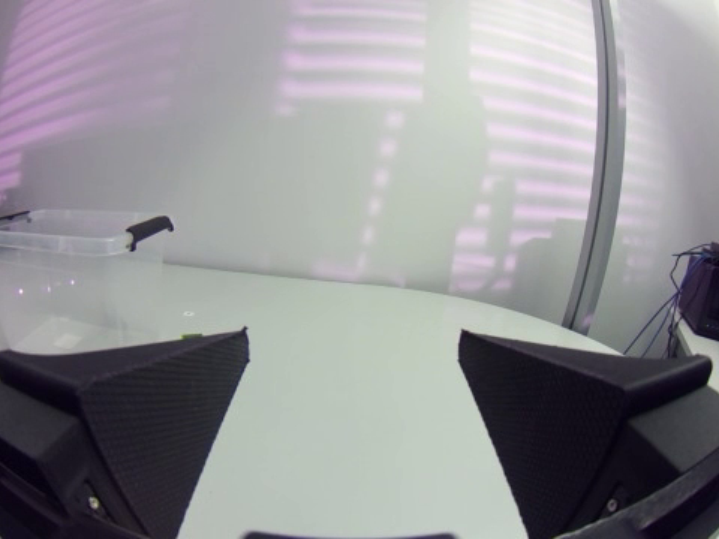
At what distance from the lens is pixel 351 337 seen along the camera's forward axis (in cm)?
53.8

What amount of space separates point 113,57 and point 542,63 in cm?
118.7

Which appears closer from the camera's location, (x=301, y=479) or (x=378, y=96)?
(x=301, y=479)

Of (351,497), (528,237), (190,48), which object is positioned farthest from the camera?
(528,237)

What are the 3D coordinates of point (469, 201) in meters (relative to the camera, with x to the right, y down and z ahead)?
(0.270, -0.165, 0.793)

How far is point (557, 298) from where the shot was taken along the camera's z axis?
0.88m

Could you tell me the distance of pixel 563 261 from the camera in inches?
33.60

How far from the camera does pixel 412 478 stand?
0.27m

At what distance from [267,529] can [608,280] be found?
1.12 metres

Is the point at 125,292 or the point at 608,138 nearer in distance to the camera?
the point at 125,292

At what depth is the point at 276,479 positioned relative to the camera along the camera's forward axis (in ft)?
0.82

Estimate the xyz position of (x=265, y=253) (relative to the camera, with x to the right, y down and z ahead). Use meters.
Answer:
(-0.225, -0.037, 0.798)

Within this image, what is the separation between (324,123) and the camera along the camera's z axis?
0.72 meters

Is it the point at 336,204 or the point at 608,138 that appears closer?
the point at 608,138

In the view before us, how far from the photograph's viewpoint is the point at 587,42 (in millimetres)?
677

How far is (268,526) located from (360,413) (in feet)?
0.58

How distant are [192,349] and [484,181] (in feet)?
2.71

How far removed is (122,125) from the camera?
0.68 metres

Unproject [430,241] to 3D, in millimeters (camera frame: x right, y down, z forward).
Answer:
(172, -66, 814)

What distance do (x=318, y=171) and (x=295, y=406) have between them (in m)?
0.55

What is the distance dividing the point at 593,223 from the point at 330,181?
23.52 inches

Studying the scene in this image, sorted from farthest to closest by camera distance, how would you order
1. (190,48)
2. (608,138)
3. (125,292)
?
1. (190,48)
2. (608,138)
3. (125,292)

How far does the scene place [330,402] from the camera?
0.37m
